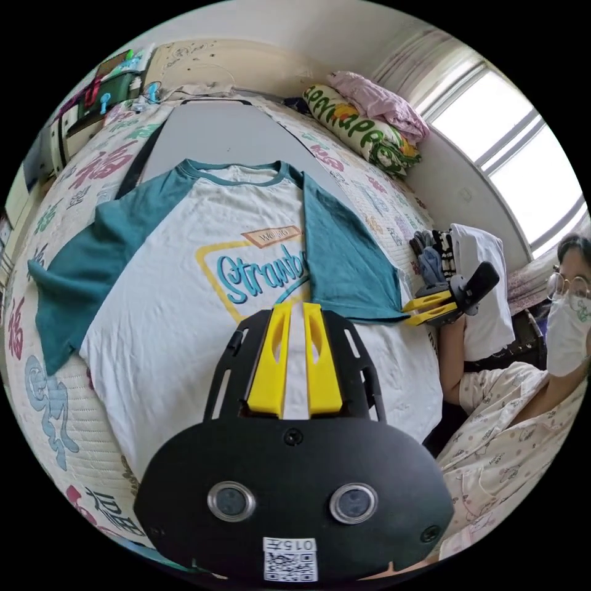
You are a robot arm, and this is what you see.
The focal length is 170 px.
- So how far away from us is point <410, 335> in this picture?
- 0.412 metres
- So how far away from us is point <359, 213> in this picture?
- 0.539 metres
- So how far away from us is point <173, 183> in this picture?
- 0.281 metres
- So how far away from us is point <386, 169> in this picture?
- 1.274 metres
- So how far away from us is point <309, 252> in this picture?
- 0.351 metres
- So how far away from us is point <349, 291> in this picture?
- 0.356 metres
